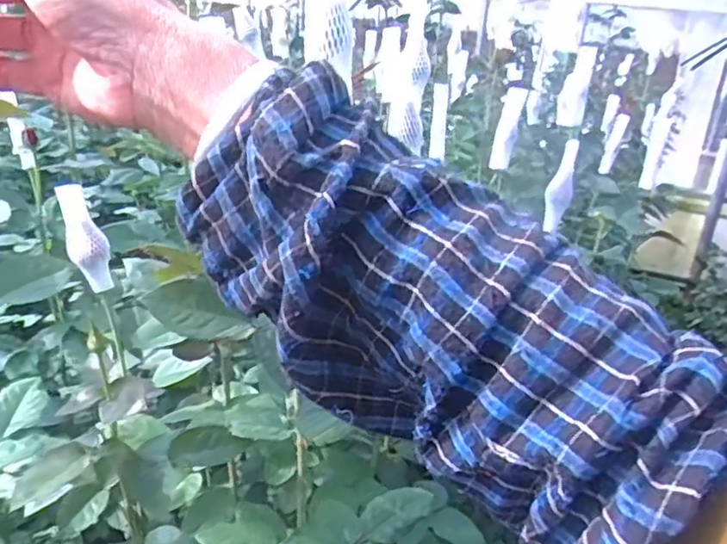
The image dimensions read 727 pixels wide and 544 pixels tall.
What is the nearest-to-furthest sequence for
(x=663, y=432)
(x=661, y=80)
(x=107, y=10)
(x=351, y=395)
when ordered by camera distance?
(x=663, y=432)
(x=107, y=10)
(x=351, y=395)
(x=661, y=80)

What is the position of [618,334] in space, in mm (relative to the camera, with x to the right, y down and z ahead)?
(86, 21, 218)

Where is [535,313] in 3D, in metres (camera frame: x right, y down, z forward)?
(0.059, 0.014, 0.222)

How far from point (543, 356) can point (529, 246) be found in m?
0.040

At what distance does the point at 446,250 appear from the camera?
0.739ft

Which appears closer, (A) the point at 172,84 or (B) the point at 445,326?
(B) the point at 445,326

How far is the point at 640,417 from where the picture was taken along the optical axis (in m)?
0.198

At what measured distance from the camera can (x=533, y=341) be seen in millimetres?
219

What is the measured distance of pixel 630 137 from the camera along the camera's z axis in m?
1.491

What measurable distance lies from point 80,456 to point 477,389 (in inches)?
9.75

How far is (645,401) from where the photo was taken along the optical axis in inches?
7.92

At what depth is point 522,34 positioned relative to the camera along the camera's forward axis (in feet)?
7.393

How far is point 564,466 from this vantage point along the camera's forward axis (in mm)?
205

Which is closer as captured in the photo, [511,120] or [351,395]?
[351,395]

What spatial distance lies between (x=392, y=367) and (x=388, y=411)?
4.1 cm

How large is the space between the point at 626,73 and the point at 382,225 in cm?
224.2

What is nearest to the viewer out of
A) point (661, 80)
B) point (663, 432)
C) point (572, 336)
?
point (663, 432)

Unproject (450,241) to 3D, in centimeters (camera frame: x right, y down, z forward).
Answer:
(3.1, -1.1, 22.8)

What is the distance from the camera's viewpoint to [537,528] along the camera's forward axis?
223mm

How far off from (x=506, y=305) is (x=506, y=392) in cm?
3.0

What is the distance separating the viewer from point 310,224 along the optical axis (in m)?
0.220

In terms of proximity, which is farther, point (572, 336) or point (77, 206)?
point (77, 206)

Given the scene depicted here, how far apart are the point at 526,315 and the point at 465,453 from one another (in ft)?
0.175
